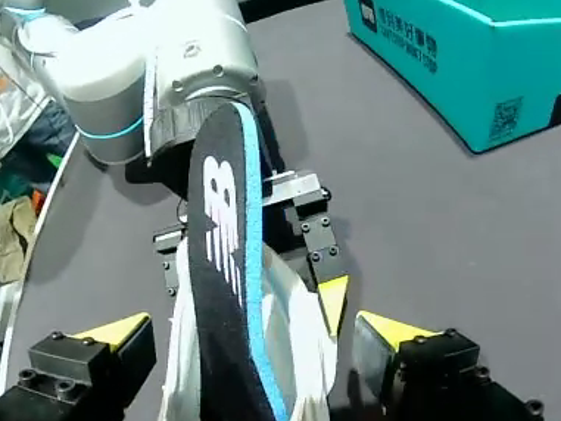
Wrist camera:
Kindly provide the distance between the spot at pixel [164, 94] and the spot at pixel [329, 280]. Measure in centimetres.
18.9 centimeters or so.
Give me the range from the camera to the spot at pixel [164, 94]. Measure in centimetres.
Approximately 22.9 centimeters.
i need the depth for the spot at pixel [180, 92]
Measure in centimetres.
It's 22.3 centimeters away.
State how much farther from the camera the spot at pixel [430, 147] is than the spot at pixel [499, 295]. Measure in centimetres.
It's 10.4 centimeters farther away.
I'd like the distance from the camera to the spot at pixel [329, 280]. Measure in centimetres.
I'd estimate 19.3 centimeters.
